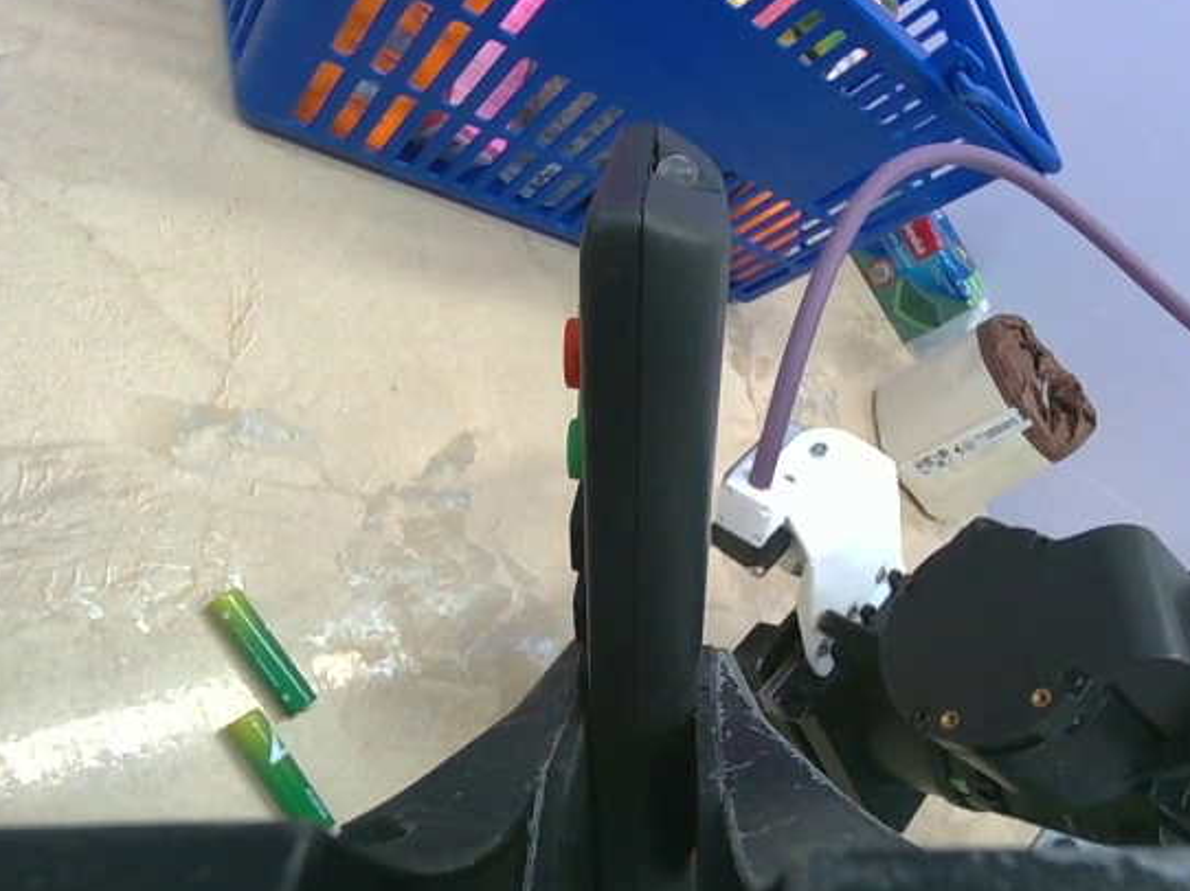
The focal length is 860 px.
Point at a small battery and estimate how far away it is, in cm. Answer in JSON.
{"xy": [233, 611], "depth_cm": 25.9}
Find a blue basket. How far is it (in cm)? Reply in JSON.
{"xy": [481, 95], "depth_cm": 34.3}
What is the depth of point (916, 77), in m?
0.367
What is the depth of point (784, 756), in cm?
9.3
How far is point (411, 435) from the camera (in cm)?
34.2
